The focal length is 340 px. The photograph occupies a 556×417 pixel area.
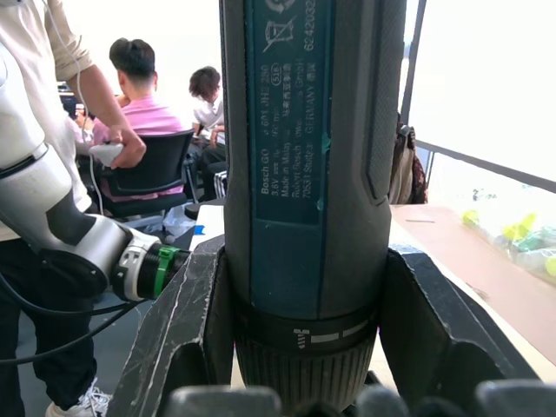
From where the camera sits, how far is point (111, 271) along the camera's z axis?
31.7 centimetres

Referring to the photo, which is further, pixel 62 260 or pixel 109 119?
pixel 109 119

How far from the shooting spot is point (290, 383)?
0.262 ft

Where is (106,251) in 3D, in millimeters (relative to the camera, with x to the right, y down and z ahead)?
(-159, 40, 314)

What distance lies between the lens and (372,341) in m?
0.084

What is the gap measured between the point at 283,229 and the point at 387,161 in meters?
0.024

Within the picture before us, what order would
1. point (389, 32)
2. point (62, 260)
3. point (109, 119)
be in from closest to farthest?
1. point (389, 32)
2. point (62, 260)
3. point (109, 119)

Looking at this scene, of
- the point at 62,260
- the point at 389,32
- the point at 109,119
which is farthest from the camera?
the point at 109,119

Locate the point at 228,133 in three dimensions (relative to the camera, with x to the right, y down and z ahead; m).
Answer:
(-0.010, -0.015, 0.067)

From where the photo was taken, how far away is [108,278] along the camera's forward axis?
12.39 inches

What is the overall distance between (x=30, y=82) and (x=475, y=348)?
817 millimetres

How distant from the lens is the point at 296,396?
0.264 ft

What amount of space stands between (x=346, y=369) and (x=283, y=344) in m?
0.017

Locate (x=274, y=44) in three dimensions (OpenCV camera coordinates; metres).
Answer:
(-0.001, -0.028, 0.059)

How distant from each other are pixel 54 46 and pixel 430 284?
0.879 meters

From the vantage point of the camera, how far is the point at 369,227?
0.222ft

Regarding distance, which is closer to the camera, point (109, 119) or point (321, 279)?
point (321, 279)

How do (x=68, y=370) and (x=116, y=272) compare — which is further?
(x=68, y=370)

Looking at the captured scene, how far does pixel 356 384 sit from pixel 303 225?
0.156 ft

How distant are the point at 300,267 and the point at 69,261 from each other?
11.79 inches

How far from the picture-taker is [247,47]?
6.0cm

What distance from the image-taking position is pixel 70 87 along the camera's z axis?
76.5 centimetres

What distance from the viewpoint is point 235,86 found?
63mm
